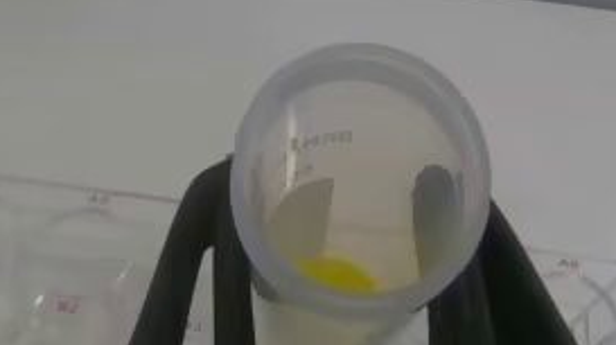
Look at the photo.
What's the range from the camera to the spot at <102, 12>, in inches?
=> 14.1
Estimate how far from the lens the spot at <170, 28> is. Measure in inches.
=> 14.0
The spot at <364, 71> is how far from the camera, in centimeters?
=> 10.3
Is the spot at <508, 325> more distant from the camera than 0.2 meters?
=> no
